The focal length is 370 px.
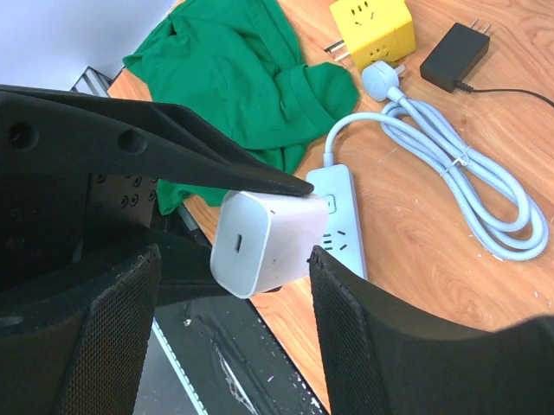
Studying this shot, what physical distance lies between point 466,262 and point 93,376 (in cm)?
32.9

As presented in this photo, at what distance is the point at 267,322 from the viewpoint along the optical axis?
402 millimetres

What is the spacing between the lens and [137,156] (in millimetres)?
122

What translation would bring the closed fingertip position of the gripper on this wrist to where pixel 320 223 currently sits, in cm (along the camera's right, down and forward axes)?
(3.6, -1.2, 1.4)

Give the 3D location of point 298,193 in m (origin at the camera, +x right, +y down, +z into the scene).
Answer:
(0.009, -0.006, 0.159)

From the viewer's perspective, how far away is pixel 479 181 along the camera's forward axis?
0.342 meters

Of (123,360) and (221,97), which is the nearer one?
(123,360)

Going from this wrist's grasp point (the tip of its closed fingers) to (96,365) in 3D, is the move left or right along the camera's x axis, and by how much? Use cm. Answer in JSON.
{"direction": "left", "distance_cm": 2.6}

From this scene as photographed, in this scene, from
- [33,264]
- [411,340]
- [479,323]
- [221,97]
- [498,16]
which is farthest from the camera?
[221,97]

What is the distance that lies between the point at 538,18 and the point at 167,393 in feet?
1.771

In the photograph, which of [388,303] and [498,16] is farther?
[498,16]

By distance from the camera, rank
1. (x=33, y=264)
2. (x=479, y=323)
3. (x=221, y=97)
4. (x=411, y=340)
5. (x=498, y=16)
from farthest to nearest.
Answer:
(x=221, y=97) > (x=498, y=16) > (x=479, y=323) > (x=33, y=264) > (x=411, y=340)

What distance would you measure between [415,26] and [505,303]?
0.908 ft

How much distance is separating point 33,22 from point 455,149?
55.5 centimetres

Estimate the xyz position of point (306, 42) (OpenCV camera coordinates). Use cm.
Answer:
(3.4, -19.1, 43.3)

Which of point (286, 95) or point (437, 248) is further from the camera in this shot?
point (286, 95)

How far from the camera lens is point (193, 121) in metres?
0.169

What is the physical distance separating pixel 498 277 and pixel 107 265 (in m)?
0.314

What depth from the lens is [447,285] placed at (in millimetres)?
341

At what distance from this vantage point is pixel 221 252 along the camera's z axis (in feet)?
0.506

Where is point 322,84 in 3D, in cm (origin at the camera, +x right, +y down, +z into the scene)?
(4.6, -12.6, 38.4)

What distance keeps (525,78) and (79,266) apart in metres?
0.383

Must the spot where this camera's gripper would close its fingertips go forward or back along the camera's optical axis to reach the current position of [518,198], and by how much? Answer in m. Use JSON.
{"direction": "forward", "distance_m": 0.145}

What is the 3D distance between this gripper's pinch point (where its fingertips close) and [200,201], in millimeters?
323

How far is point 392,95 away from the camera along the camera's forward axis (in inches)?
14.24

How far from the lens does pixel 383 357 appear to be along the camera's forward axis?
68 mm

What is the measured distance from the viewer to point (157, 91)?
0.496 metres
